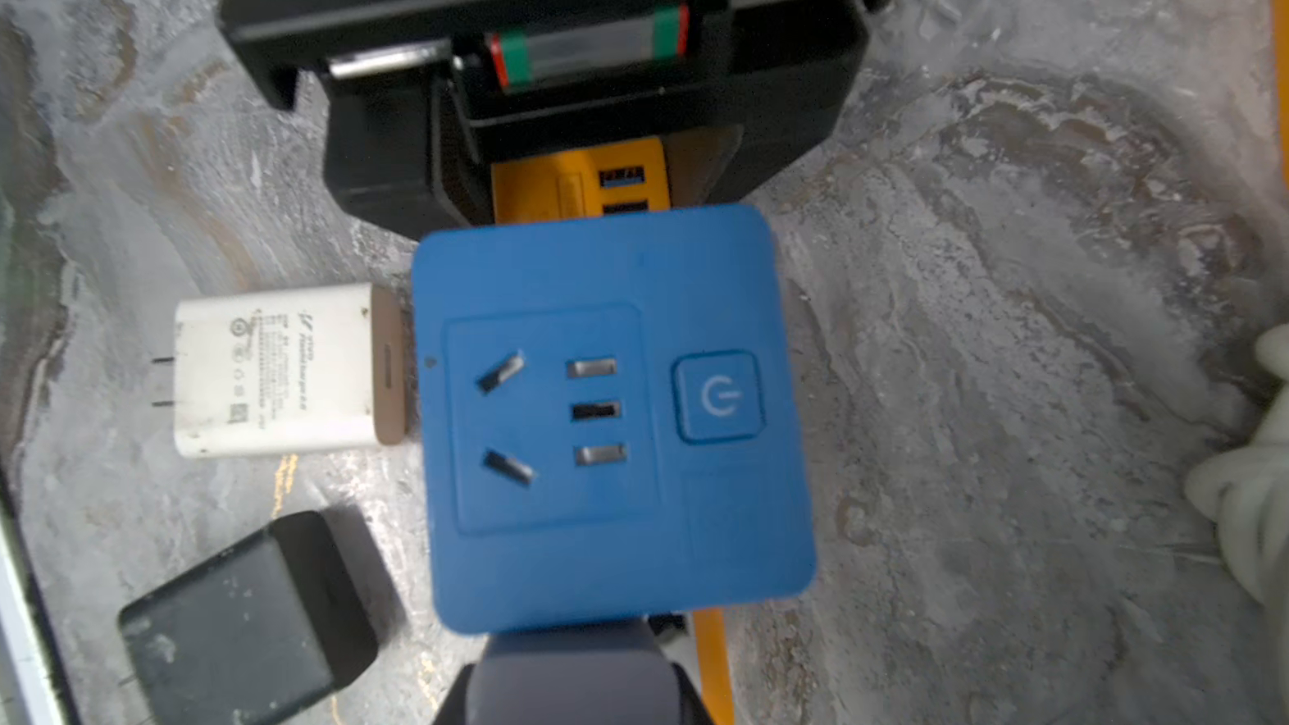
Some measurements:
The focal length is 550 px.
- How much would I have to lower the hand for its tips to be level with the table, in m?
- 0.077 metres
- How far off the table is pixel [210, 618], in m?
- 0.027 metres
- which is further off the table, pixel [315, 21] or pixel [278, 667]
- pixel [315, 21]
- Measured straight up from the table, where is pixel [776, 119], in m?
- 0.084 metres
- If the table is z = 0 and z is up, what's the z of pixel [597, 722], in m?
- 0.101 metres
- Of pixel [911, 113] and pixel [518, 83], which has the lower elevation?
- pixel [911, 113]
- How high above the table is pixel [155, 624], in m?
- 0.027 metres
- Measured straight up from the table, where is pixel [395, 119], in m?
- 0.085 metres
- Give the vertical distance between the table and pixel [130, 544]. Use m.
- 0.000 metres
